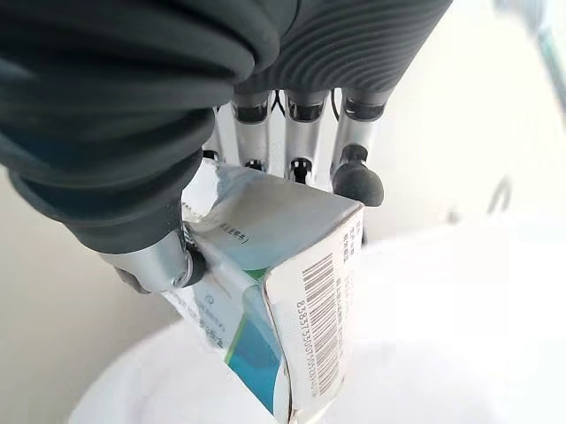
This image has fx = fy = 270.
Question: Tell me how far into the scene the surface at x=303, y=340 sits, measured from the camera. (Unit: centimetres)
Answer: around 7.9 cm

Question: depth from camera for the surface at x=262, y=385
(Unit: centimetres)
Answer: around 8.7 cm

Question: The surface at x=376, y=218 closer than 31 cm to the lens?
Answer: no

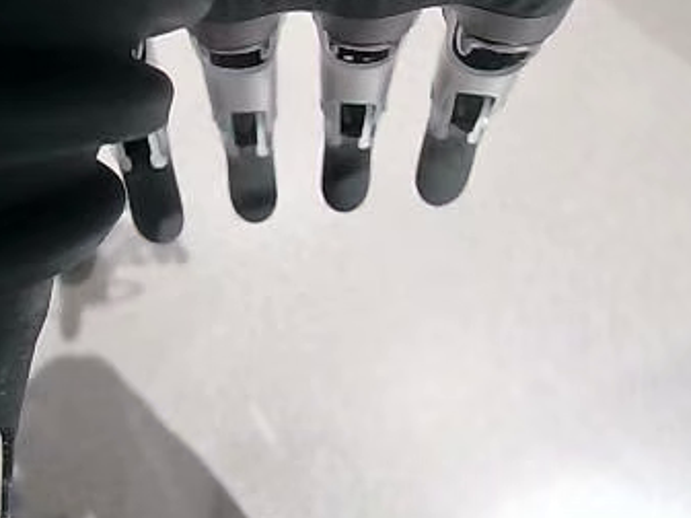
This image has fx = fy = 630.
Question: Tell me how far into the scene the surface at x=548, y=120 sits, measured from the camera. (Unit: centimetres)
Answer: around 58.1 cm

Question: depth from camera for the surface at x=68, y=512
(Unit: centimetres)
Answer: around 55.4 cm

Question: The surface at x=91, y=301 closer than 24 cm to the lens?
Answer: no

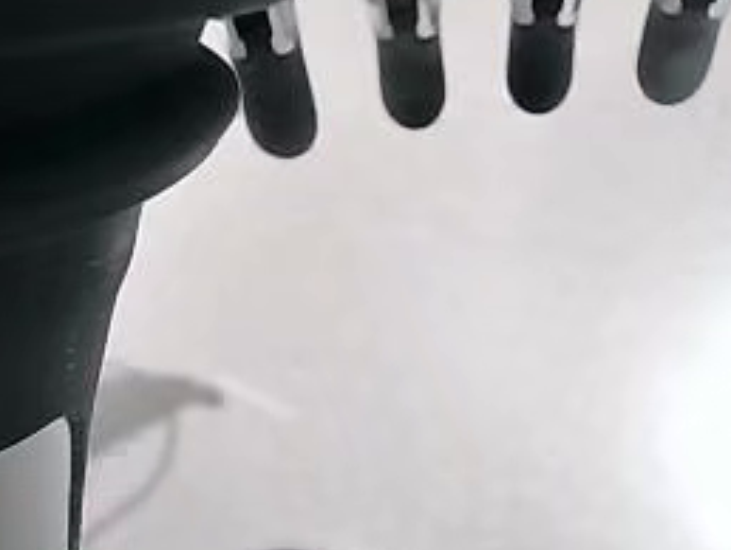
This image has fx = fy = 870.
Question: Tell me how far into the scene the surface at x=681, y=494 sits, measured from the camera. (Unit: centimetres)
Answer: around 55.4 cm

Question: depth from camera for the surface at x=160, y=455
(Unit: centimetres)
Answer: around 62.7 cm

Question: The surface at x=157, y=443 closer than 30 cm to the lens?
Answer: no

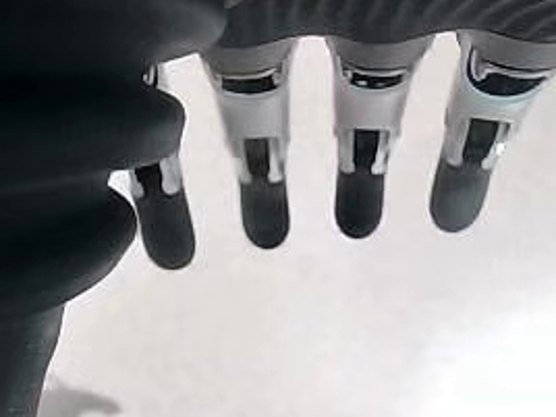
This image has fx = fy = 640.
Question: Tell me how far into the scene the surface at x=179, y=5 sits, measured from the camera. (Unit: centimetres)
Answer: around 6.8 cm

Question: depth from camera for the surface at x=229, y=193
(Unit: centimetres)
Answer: around 58.0 cm

Question: The surface at x=391, y=368 closer than 22 cm to the lens?
Answer: no

